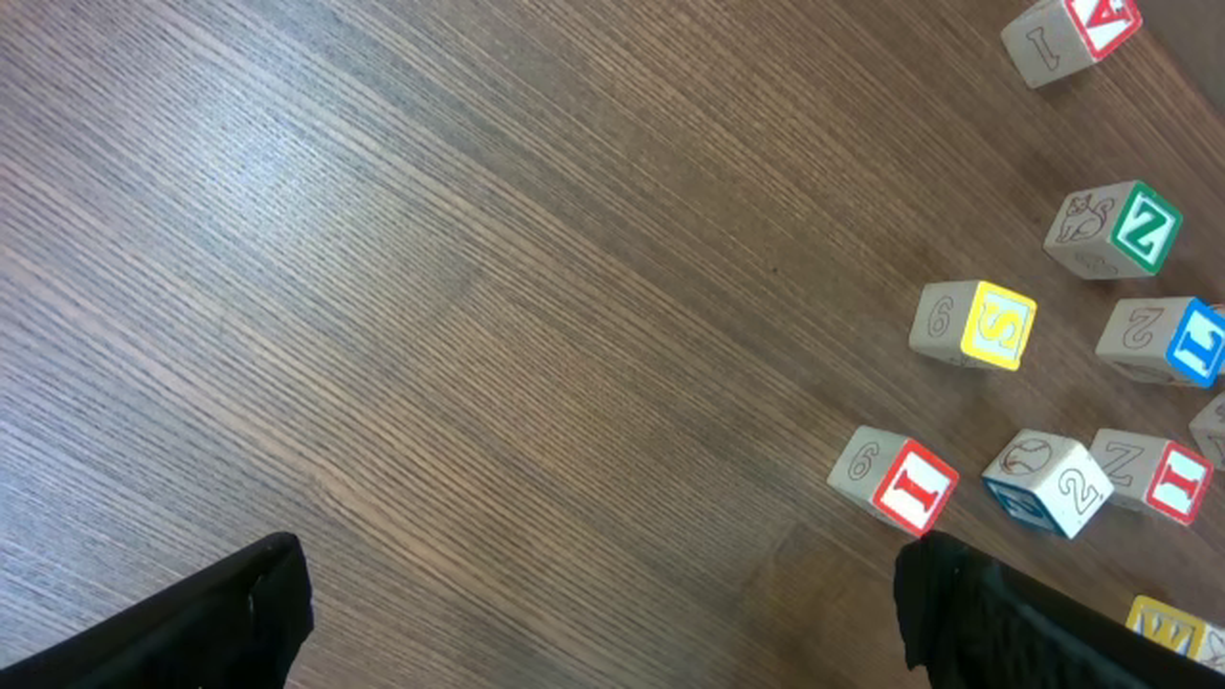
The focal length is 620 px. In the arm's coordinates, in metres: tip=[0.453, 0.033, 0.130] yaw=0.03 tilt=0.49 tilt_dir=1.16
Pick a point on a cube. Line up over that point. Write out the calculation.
Cube: at (1072, 37)
Going straight down, the gripper lands at: (528, 430)
Gap right in the image ≈ 0.219 m
Gap up in the image ≈ 0.160 m
Image right, in the arm's axes = (cos(yaw), sin(yaw)) = (cos(0.03), sin(0.03)) = (1.000, 0.030)
Image up, in the arm's axes = (-sin(yaw), cos(yaw)) = (-0.030, 1.000)
Move = gap right × image right + gap up × image up = 0.219 × (1.000, 0.030) + 0.160 × (-0.030, 1.000) = (0.214, 0.167) m
Target = tip + move = (0.453, 0.033) + (0.214, 0.167) = (0.667, 0.200) m
Length of the move = √(0.214² + 0.167²) = 0.271 m
Already lined up (within 0.02 m)? 0.271 ≥ 0.02, so no
